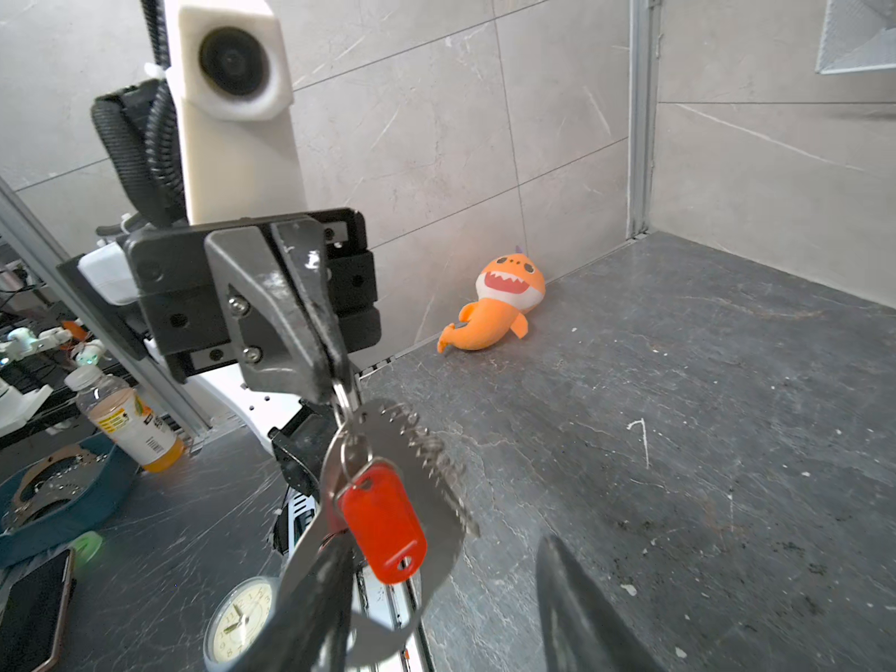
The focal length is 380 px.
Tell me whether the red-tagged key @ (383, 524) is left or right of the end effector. Left
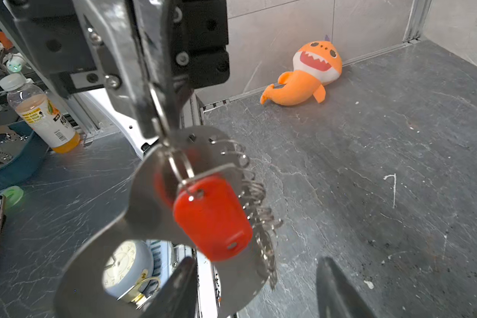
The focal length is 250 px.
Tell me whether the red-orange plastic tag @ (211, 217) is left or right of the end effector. Left
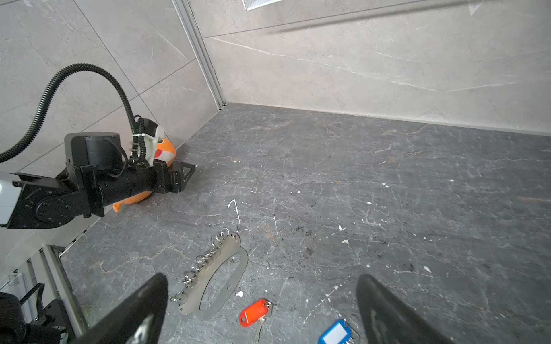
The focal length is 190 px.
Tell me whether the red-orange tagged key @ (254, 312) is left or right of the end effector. Left
